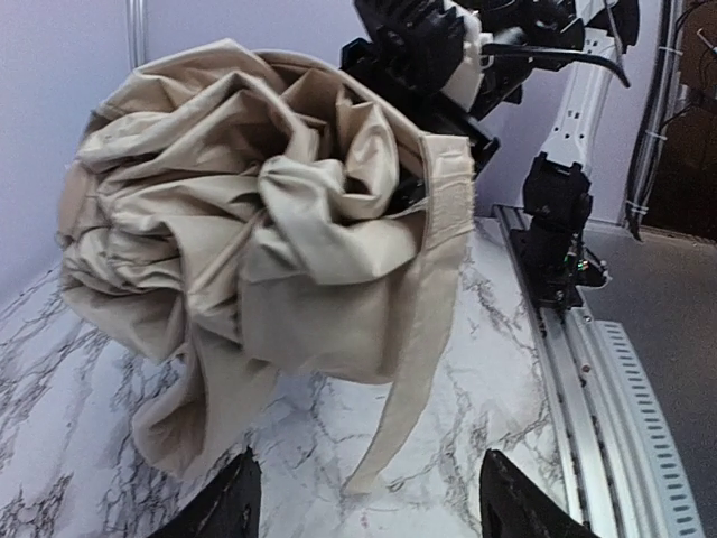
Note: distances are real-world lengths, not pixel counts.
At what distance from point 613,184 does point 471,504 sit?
0.649m

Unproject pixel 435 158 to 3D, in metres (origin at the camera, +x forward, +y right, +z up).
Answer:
(0.103, 0.020, 0.033)

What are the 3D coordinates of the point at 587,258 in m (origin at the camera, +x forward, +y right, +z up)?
(0.517, 0.343, 0.028)

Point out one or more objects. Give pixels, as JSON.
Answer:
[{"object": "umbrella", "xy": [259, 224]}]

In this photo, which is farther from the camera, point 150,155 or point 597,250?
point 597,250

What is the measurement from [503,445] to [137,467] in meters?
0.291

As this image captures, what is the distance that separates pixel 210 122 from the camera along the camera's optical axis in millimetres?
86

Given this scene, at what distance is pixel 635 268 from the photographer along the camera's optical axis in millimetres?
499

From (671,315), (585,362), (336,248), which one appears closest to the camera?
(336,248)

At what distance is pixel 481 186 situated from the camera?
0.679 m

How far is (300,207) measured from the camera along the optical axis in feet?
0.238

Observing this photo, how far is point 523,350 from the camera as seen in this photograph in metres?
0.355

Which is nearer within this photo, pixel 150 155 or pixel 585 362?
pixel 150 155

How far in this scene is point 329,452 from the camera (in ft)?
0.867

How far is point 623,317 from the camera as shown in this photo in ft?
1.304

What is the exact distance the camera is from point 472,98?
17.0 centimetres

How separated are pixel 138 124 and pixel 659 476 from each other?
393mm

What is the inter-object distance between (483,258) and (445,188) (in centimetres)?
42.6
